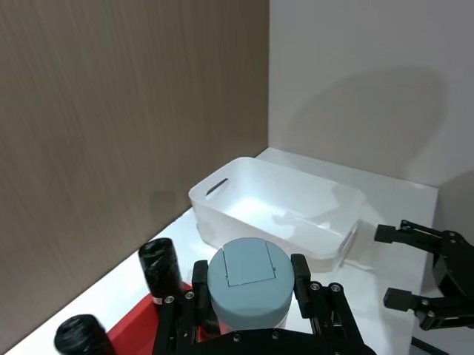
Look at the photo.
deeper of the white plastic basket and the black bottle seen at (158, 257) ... white plastic basket
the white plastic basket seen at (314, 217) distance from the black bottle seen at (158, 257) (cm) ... 38
